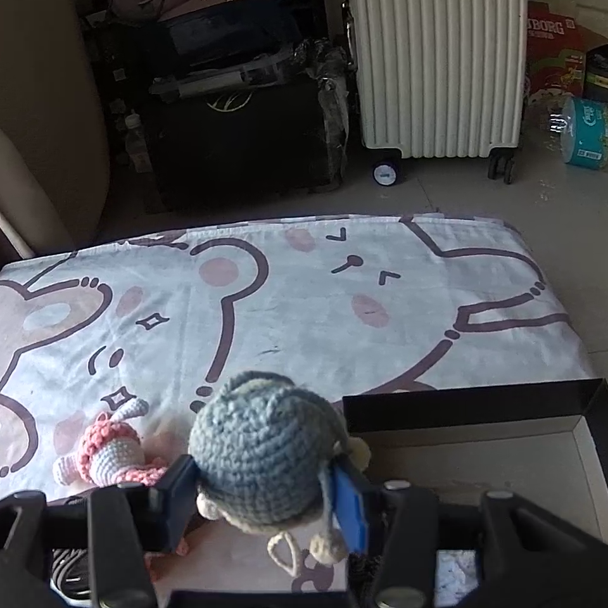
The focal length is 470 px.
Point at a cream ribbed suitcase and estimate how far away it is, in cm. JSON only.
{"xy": [434, 2], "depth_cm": 64.1}
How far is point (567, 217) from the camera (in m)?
0.787
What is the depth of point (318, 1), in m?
1.023
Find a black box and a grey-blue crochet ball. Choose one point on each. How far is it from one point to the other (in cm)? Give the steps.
Black box: pixel (554, 442), depth ≈ 32.0 cm
Grey-blue crochet ball: pixel (262, 439), depth ≈ 12.5 cm
Offset in the image plane ≈ 23.5 cm
Depth offset = 32.0 - 12.5 = 19.5 cm
Straight-line distance = √(offset in the image plane² + depth offset²) = √(23.5² + 19.5²) = 30.5 cm
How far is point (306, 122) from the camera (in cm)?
80.6
